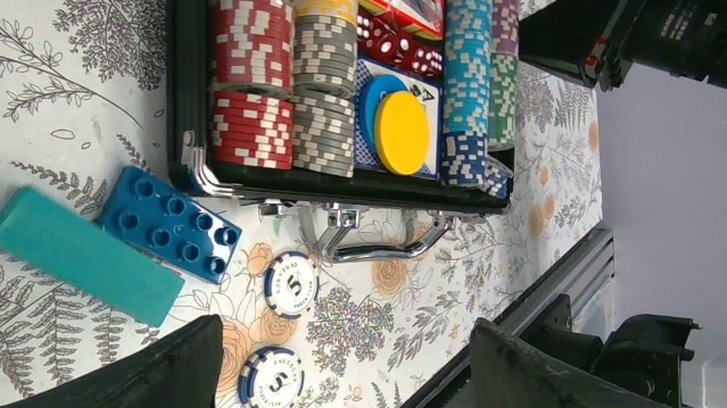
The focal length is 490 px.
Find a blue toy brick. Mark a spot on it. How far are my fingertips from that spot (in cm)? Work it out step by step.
Where the fingertips would meet: pixel (342, 326), depth ~ 14.9 cm
Blue toy brick: pixel (150, 216), depth ~ 21.8 cm
Forward = object depth - fingertip depth = 21.8 - 14.9 = 6.9 cm
Right of the fingertips ~ -8.6 cm
Down from the fingertips ~ -4.0 cm
Total distance = sqrt(forward**2 + right**2 + down**2) = sqrt(6.9**2 + (-8.6)**2 + (-4.0)**2) = 11.7 cm
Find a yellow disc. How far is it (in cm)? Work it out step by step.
Position in the image: (402, 133)
Edges: (401, 91), (401, 174)
Apparent span = 174 - 91 = 83 px
Real span ~ 4.9 cm
Depth = focal length * real span / apparent span = 490 * 4.9 / 83 = 28.9 cm
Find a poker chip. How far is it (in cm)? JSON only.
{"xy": [271, 375], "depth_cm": 27.7}
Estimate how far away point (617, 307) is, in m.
0.788
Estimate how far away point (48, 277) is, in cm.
19.7
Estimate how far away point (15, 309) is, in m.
0.190
